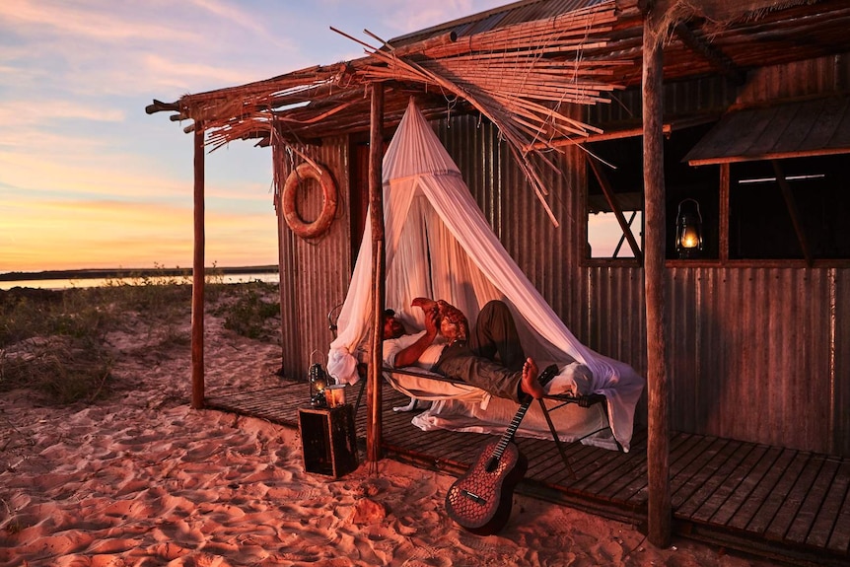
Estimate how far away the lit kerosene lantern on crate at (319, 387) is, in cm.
401.6
